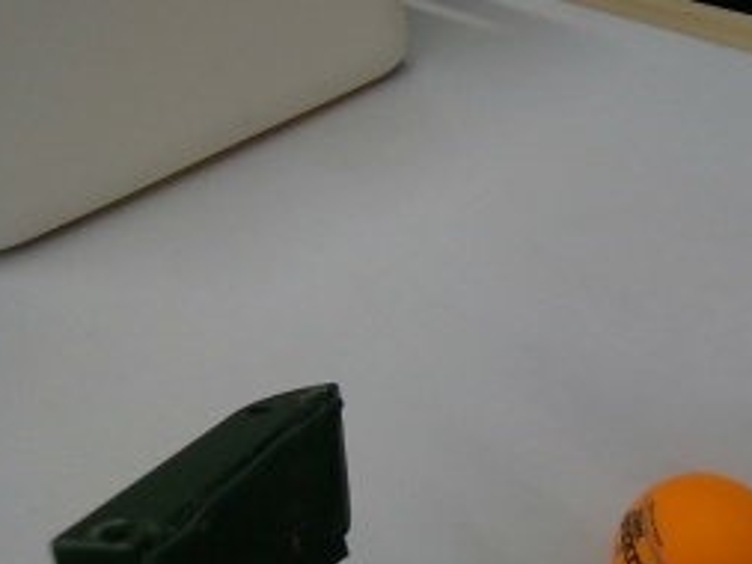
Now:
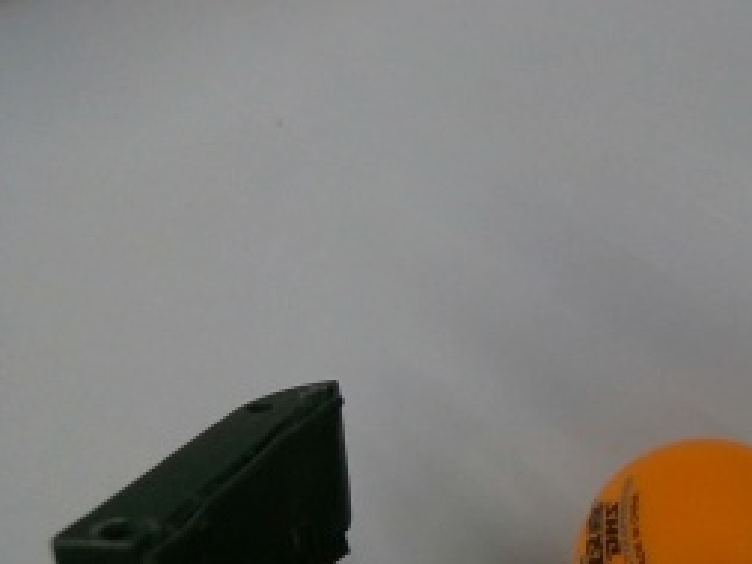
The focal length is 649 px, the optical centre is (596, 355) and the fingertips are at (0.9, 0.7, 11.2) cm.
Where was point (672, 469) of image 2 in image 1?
[676, 487]
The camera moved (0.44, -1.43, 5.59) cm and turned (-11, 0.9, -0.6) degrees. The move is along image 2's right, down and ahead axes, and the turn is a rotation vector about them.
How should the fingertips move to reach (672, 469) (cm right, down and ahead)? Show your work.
In image 1: (676, 487)
Lens distortion: small
Without the rotation = (676, 487) rotated by (11, -0.9, 0.6) degrees = (663, 361)
Parallax in y = 361 - 469 = -108 px
Pixels from centre = 361 - 355 = 6 px
Depth = (focal length × move down - pixels from centre × move ahead) / parallax = (649 × (-1.43) - 6 × 5.59) / (-108) = (-928.07 - 33.54) / (-108) = -961.61 / (-108) = 8.9 cm
Right of the camera = (x - centre x) × depth / focal length = (672 - 596) × 8.9 / 649 = 1.0 cm
Down from the camera = (y - centre y) × depth / focal length = (469 - 355) × 8.9 / 649 = 1.6 cm
From the fingertips = (right, down, depth) - fingertips = (1.0, 1.6, 8.9) - (0.9, 0.7, 11.2) = (0.1, 0.9, -2.3) cm
If I closed now, would that point be between the fingertips? yes
